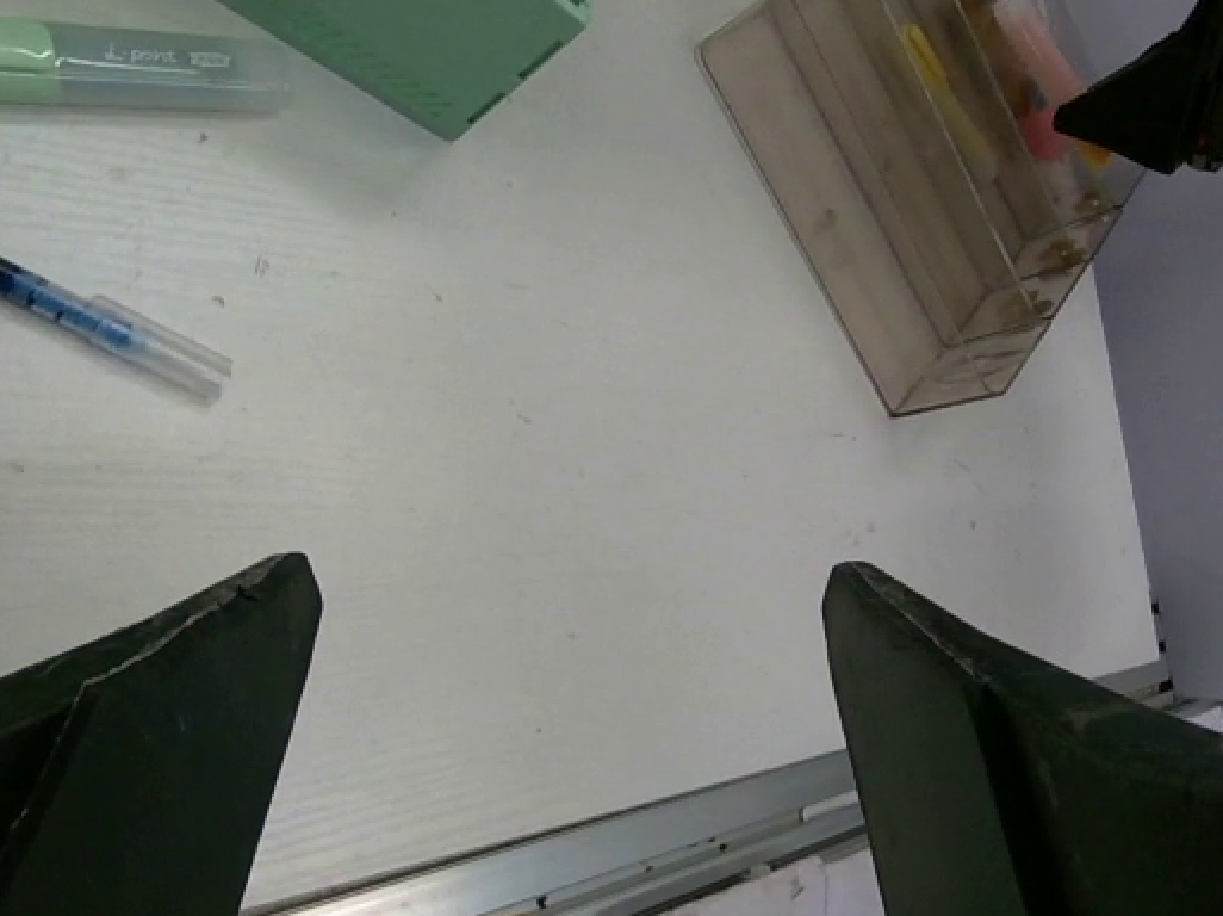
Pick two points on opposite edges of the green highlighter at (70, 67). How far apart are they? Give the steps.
Physical size ≈ 2.4 cm
Opposite edges: (68, 104), (74, 23)
Size in pixels = √((74 - 68)² + (104 - 23)²) = 81 px
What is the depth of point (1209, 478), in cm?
72.3
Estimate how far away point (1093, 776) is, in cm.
6.7
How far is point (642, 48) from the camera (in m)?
0.446
